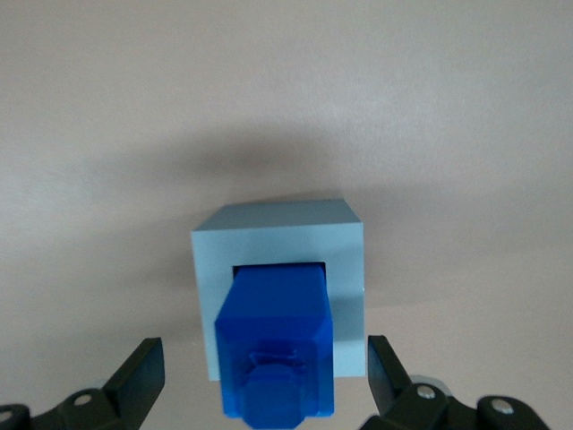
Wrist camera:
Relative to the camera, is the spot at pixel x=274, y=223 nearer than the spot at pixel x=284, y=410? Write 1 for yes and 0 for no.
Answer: 0
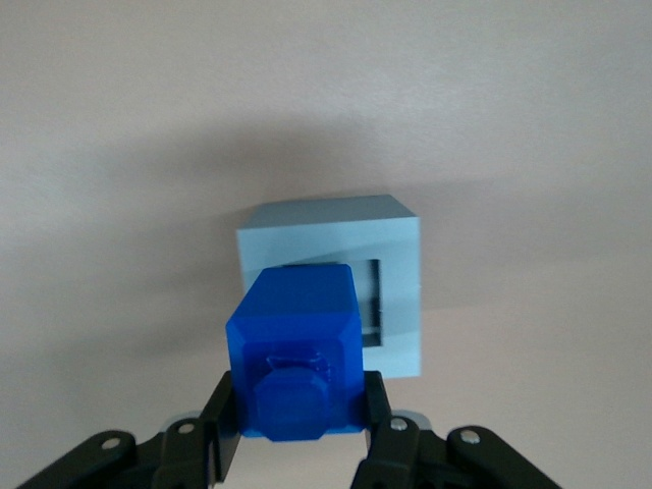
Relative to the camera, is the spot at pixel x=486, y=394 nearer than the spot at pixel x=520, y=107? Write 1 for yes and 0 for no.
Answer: 0
